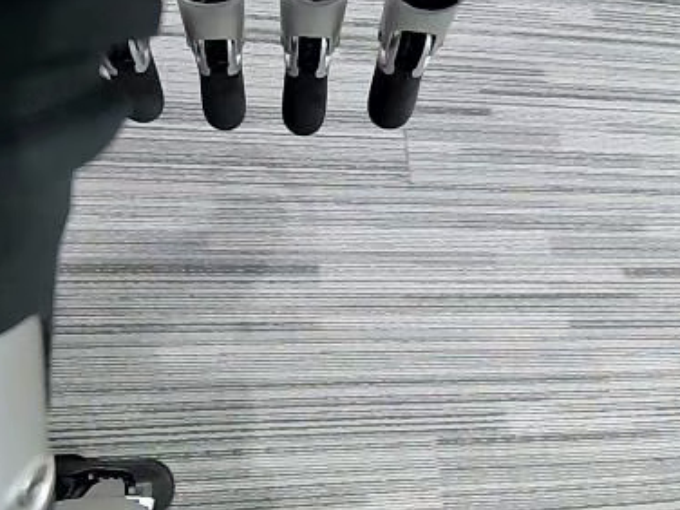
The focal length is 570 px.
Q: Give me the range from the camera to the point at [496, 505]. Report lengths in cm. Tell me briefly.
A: Looks like 65.4 cm.
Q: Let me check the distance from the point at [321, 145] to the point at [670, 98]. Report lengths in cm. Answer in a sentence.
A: It comes to 52.7 cm.
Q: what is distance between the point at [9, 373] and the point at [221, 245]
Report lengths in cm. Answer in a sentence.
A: I'd say 59.4 cm.
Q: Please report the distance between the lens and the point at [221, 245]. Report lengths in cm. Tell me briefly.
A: 65.0 cm from the camera.
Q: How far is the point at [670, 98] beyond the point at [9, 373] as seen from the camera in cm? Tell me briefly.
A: Looks like 81.5 cm.
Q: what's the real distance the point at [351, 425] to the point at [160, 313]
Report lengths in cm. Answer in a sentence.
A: It's about 24.3 cm.
